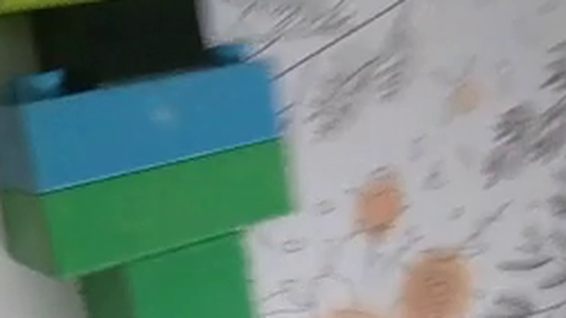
Would tapping the black block @ 111,41 from the left move it closer to the middle of the image?
A) yes B) no
A
To slide the black block @ 111,41 to the nearest side edge of the photo, which way should it move, right or left?
A) right B) left
B
